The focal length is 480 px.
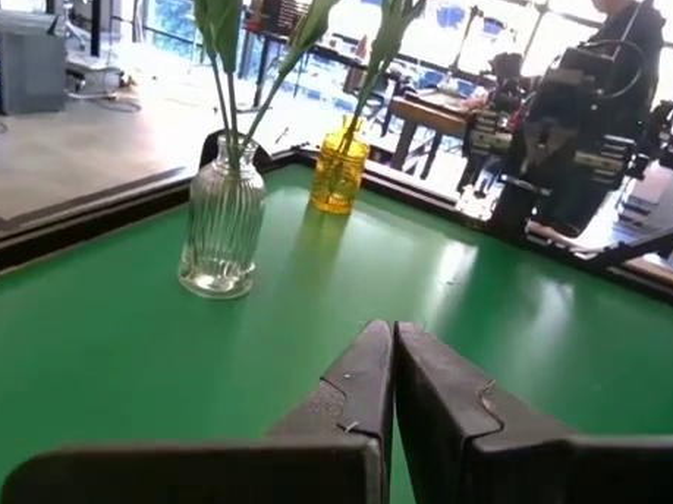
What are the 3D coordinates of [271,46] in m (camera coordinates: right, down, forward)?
(-0.630, -2.021, 4.700)

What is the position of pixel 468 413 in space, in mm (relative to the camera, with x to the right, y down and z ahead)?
(18, 22, 62)

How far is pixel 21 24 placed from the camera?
2.919 metres

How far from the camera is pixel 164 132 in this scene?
3.459m

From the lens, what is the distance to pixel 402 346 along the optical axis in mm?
89

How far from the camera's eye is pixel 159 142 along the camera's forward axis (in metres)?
3.242

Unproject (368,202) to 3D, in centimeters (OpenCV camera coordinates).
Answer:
(4.9, -7.3, 71.3)

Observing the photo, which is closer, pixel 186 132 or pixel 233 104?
pixel 233 104

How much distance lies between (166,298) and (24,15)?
3.544 meters

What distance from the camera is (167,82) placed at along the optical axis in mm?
4737

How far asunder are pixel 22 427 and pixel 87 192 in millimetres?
2377

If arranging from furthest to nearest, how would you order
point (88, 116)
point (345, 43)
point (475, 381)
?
point (345, 43), point (88, 116), point (475, 381)

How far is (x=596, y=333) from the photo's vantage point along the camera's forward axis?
20.90 inches

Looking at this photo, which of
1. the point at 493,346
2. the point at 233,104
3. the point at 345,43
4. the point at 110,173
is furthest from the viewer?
the point at 345,43

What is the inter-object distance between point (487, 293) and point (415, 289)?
3.79 inches

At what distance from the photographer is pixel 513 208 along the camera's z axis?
28.24 inches

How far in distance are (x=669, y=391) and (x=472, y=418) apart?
20.47 inches

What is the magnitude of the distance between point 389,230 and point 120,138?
2.987 metres

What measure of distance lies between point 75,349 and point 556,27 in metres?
4.353

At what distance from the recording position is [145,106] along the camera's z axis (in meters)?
3.888

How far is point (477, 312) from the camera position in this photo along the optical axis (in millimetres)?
499

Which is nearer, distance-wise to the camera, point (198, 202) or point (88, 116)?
point (198, 202)

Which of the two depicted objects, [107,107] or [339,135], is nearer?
[339,135]
